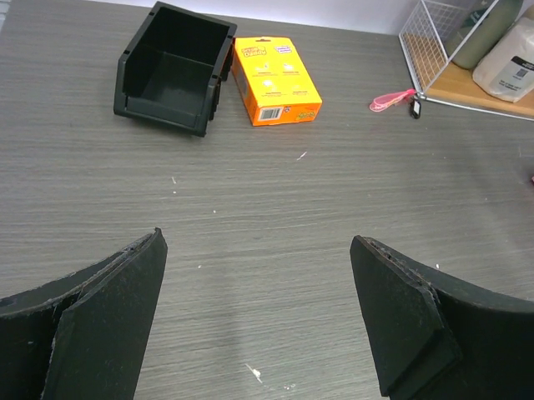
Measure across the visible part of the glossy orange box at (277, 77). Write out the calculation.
True span ~ 11.0 cm
Opposite edges: (240, 91), (305, 68)
Span in the image = sqrt((305 - 240)**2 + (91 - 68)**2) = 69 px
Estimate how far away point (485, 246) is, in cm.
47.2
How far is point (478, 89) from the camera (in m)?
0.64
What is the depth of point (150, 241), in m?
0.13
